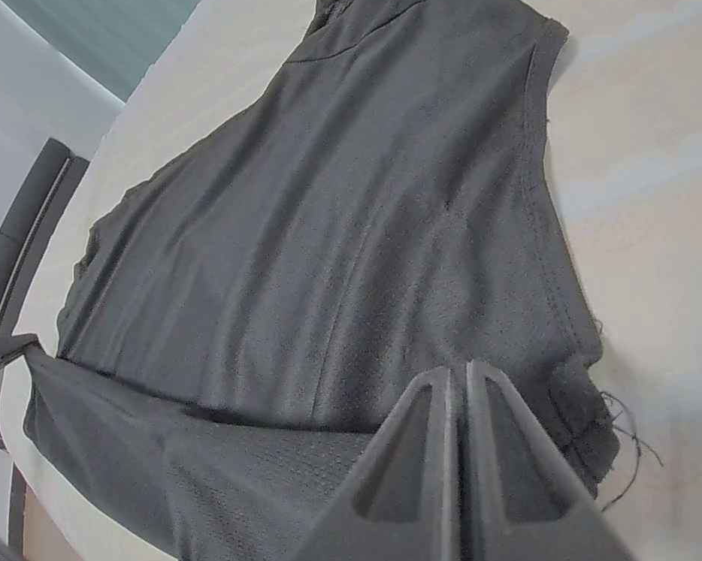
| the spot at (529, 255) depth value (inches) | 5.2 |
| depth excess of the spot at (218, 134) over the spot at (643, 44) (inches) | 9.7 |
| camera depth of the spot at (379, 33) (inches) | 9.5 |
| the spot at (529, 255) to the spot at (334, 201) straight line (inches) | 4.4 |
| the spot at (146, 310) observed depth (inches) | 12.6 |
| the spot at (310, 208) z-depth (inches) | 8.6 |
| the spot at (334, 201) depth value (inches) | 8.2 |
